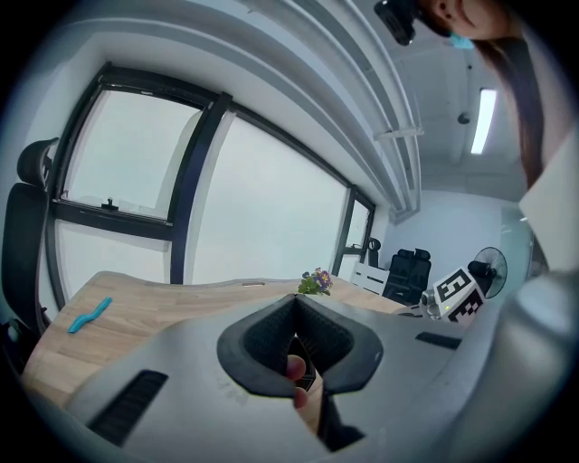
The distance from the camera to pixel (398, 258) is 2223mm.
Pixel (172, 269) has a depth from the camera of 594mm.
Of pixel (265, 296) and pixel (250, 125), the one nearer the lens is pixel (265, 296).
